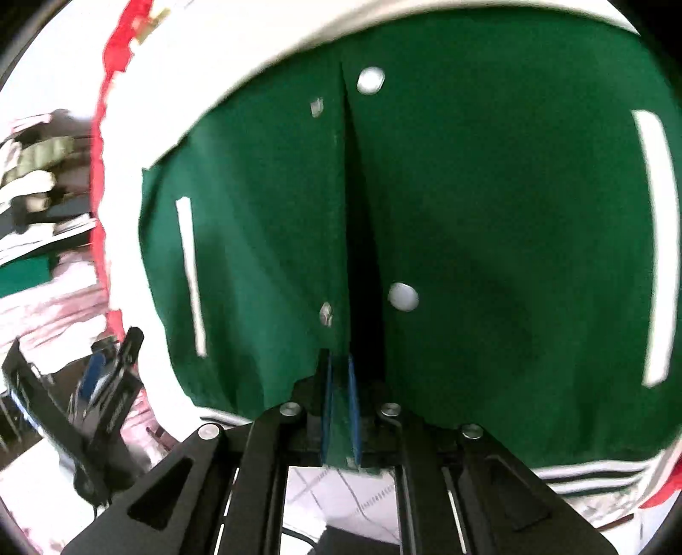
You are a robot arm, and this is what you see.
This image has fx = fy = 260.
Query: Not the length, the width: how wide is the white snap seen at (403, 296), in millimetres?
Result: 14 mm
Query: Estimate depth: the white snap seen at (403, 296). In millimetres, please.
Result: 115 mm
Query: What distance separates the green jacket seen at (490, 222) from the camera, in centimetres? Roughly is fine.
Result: 9 cm
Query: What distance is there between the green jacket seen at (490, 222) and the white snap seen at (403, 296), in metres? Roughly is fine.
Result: 0.05 m
